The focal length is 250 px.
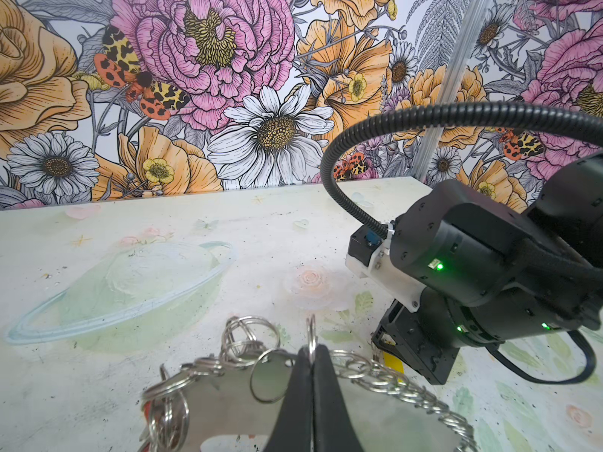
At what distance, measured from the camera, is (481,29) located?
69.1 cm

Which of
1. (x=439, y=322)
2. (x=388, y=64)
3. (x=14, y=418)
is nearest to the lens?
(x=439, y=322)

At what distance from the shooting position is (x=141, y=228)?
1.596 feet

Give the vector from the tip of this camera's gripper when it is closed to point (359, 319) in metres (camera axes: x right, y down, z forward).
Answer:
(0.082, 0.081, 0.279)

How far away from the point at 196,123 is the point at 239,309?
41.0cm

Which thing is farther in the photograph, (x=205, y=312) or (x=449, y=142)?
(x=449, y=142)

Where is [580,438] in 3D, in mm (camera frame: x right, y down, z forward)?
(314, 223, 279)

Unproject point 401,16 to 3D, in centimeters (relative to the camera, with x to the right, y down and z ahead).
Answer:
(26.0, -51.0, 63.1)

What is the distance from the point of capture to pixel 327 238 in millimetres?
529

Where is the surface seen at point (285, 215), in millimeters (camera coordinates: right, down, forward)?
(-35, -23, 582)

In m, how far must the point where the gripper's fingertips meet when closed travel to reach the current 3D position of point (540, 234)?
0.172

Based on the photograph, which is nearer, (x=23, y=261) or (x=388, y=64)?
(x=23, y=261)

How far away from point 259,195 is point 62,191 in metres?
0.396

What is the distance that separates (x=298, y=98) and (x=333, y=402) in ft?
2.175

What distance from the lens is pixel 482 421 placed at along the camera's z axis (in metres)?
0.284

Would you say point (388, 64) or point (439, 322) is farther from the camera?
point (388, 64)

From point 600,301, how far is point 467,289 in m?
0.068

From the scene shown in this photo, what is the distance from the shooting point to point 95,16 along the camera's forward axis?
1.416 ft

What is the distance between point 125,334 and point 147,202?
31.5 centimetres

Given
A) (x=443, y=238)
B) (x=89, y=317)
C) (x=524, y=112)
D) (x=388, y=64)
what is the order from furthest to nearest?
(x=388, y=64) → (x=89, y=317) → (x=443, y=238) → (x=524, y=112)

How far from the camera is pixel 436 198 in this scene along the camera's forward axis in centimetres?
16.8

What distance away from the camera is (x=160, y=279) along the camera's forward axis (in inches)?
15.58

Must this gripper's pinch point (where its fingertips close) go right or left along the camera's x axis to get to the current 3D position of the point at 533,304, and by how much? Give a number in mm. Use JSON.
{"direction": "right", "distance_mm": 148}

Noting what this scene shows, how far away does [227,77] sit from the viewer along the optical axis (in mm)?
551

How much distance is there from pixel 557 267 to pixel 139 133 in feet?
2.168

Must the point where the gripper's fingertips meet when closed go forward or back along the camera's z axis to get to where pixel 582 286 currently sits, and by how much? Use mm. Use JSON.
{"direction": "forward", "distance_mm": 48}

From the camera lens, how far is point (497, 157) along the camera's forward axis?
2.315 feet
